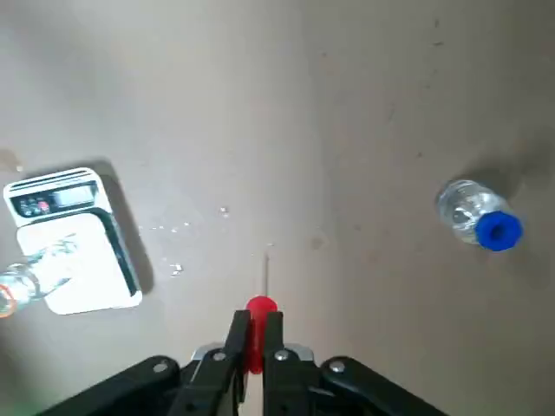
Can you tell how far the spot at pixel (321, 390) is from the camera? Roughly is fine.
The estimated depth of the spot at pixel (321, 390) from the camera is 99 mm.
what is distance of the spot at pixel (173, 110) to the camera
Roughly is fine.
From the look of it, the spot at pixel (173, 110) is 408 mm from the camera.
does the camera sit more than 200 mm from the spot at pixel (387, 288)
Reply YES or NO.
YES
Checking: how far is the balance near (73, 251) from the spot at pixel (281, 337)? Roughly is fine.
The distance separating the balance near (73, 251) and the spot at pixel (281, 337) is roughly 429 mm.
